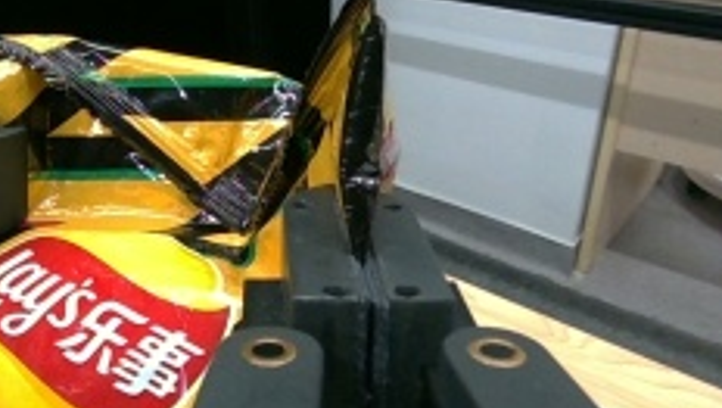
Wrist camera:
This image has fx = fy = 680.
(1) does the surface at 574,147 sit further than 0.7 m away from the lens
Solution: yes
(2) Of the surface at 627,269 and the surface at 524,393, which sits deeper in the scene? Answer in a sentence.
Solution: Of the surface at 627,269 and the surface at 524,393, the more remote from the camera is the surface at 627,269.
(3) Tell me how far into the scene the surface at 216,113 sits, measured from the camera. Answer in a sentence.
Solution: The surface at 216,113 is at a depth of 0.17 m.
